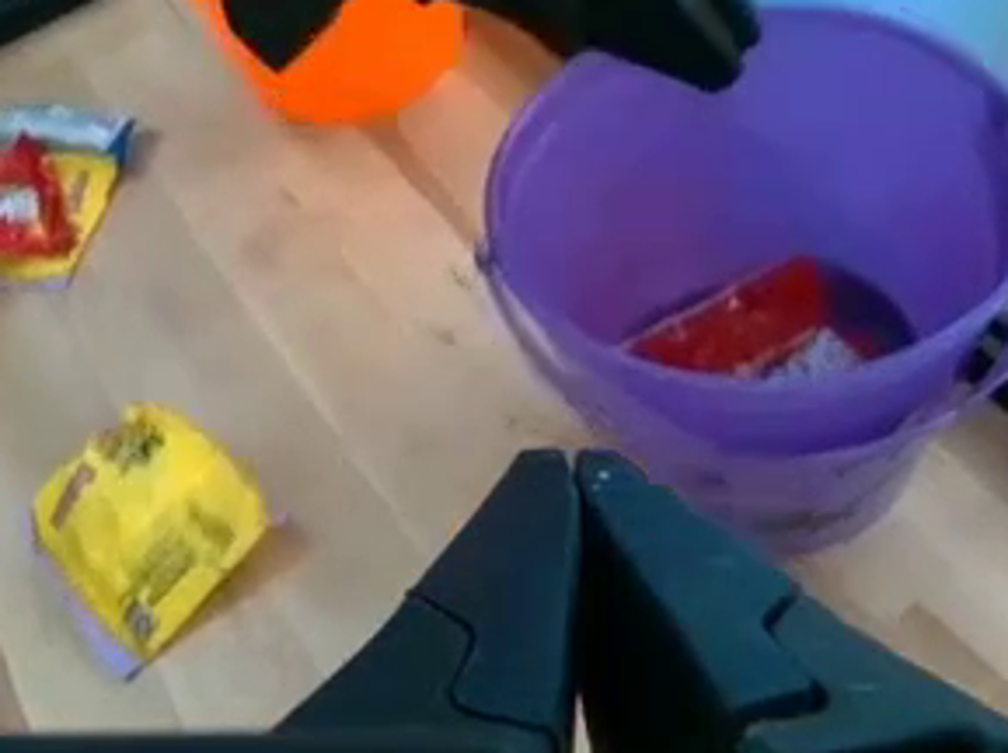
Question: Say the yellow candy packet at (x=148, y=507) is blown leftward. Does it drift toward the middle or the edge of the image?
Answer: the edge

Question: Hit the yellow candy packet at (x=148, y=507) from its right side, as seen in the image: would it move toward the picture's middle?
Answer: no

